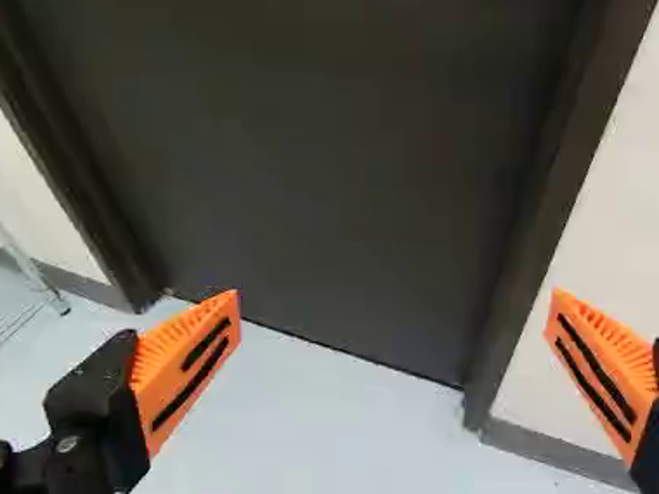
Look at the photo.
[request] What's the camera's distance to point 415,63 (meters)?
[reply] About 0.472m from the camera.
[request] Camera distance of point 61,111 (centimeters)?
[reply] Depth: 74.6cm.
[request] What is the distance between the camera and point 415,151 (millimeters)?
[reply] 554mm from the camera.
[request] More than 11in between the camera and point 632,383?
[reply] No
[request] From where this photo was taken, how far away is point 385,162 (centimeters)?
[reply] Somewhere near 58.7cm.
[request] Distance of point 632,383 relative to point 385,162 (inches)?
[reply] Somewhere around 19.6in.
